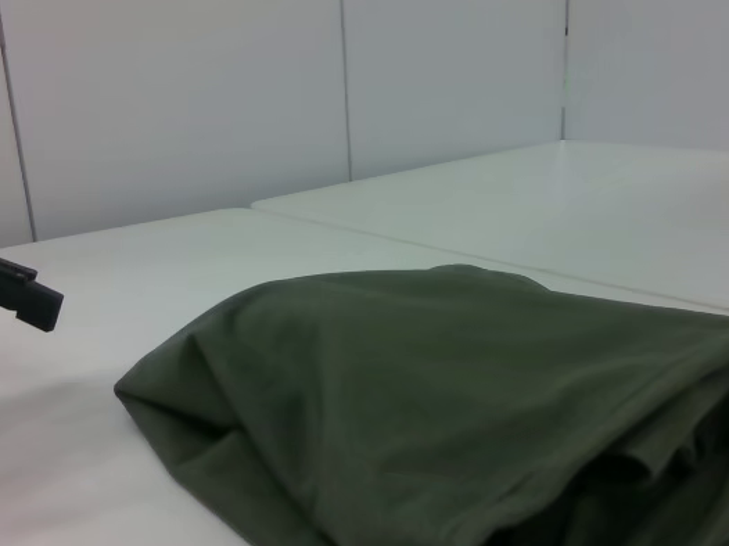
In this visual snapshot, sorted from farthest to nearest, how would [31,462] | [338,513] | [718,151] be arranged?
[718,151] > [31,462] > [338,513]

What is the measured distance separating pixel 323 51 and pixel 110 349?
23.65 inches

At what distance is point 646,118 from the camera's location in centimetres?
119.0

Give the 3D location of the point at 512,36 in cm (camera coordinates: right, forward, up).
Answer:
(21.1, 120.2, 33.8)

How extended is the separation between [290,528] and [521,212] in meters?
0.575

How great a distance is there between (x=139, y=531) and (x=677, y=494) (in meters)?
0.204

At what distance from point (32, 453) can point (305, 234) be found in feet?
1.415

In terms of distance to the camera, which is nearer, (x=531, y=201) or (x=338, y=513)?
(x=338, y=513)

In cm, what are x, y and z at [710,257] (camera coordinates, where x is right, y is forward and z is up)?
(26.5, 64.5, 1.2)

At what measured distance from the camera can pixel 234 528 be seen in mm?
317

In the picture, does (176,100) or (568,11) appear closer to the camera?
(176,100)

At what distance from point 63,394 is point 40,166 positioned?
0.455m

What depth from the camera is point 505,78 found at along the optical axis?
1213mm

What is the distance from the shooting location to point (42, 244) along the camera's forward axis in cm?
79.9

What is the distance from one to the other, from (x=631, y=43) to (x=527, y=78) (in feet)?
0.492

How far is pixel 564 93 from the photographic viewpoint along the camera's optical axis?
1286mm

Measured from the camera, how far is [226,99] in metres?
0.954

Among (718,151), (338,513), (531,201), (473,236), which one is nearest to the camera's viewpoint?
(338,513)

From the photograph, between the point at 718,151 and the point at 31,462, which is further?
the point at 718,151

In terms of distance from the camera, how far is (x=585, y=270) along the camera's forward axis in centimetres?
62.2

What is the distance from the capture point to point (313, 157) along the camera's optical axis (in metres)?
1.044

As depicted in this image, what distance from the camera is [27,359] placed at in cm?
50.9

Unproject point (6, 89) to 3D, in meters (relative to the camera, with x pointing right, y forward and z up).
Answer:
(-0.341, 0.813, 0.175)
